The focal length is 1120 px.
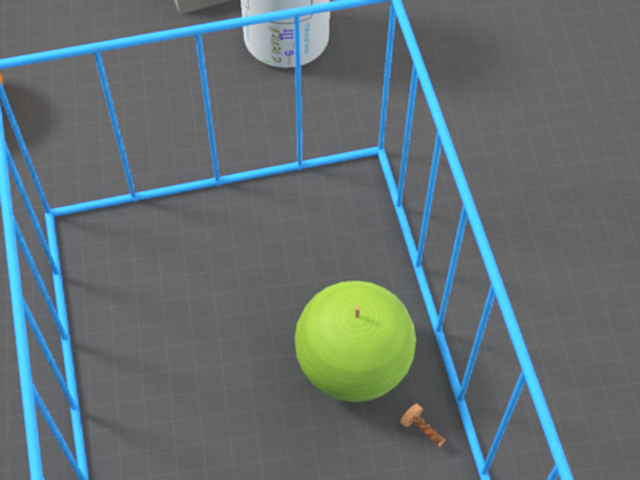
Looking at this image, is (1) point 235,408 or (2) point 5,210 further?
(1) point 235,408

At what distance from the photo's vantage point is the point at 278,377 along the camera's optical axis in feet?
2.194

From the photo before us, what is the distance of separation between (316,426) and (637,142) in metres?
0.298

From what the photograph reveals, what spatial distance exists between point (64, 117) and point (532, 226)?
0.325 m

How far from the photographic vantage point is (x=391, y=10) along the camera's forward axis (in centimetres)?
62.8

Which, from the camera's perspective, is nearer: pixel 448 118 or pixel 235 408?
pixel 235 408

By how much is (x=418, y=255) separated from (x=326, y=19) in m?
0.187

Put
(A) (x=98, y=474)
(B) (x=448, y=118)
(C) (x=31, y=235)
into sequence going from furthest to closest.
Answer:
(B) (x=448, y=118) → (C) (x=31, y=235) → (A) (x=98, y=474)

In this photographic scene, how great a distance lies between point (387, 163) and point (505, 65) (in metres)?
0.123

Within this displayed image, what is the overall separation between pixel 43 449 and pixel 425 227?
0.257m

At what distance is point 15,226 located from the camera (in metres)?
0.559

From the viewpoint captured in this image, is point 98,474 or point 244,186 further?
point 244,186

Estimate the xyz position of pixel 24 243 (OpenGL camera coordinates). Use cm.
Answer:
(-15.2, -0.2, -57.5)

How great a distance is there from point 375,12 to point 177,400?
0.327 m

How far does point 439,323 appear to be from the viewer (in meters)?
0.668

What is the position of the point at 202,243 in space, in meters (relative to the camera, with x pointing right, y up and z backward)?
(-0.075, -0.002, -0.715)

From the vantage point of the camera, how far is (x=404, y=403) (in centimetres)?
66.1

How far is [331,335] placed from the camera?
616 millimetres

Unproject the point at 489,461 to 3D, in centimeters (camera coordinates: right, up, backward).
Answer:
(9.3, -12.2, -61.3)

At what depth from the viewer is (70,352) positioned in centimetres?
67.1

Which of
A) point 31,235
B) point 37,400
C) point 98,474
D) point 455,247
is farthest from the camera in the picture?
point 31,235

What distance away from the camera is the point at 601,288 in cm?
70.0

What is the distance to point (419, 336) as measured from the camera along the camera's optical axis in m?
0.683
